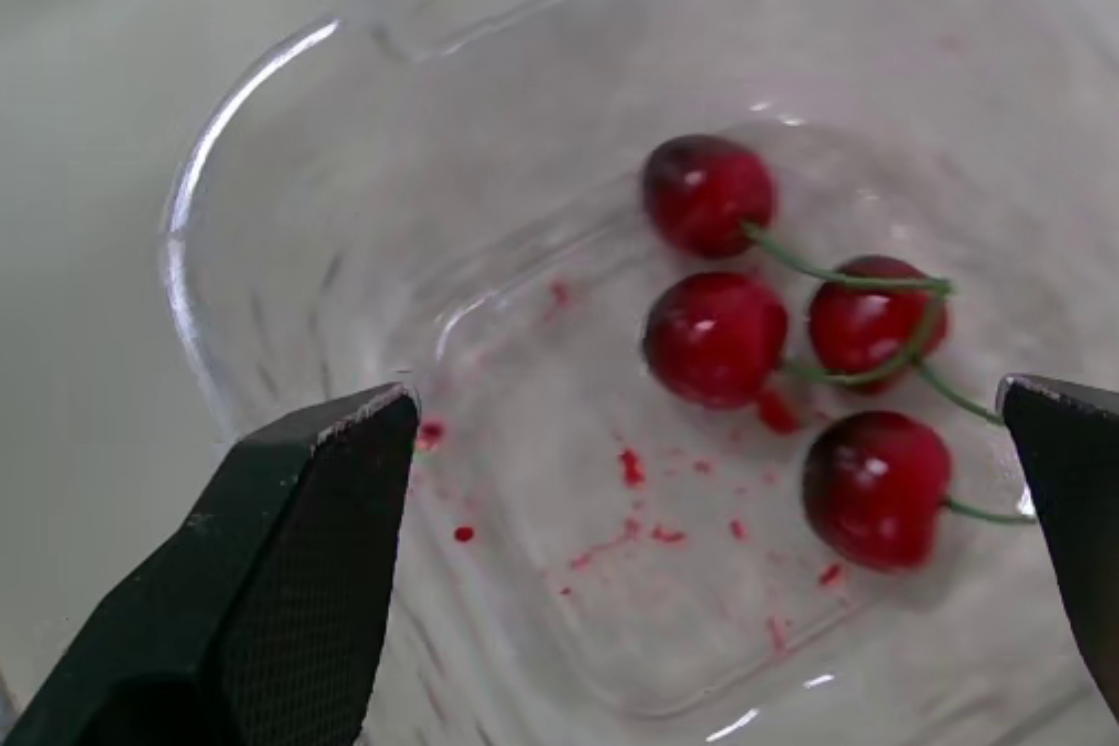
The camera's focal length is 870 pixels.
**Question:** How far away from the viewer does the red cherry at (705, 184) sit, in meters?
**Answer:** 0.185 meters.

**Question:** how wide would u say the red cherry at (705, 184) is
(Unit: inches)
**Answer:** 1.1 inches.

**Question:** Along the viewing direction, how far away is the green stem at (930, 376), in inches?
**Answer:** 7.5 inches.

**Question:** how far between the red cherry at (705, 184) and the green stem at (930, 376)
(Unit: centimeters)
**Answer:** 6.5 centimeters.

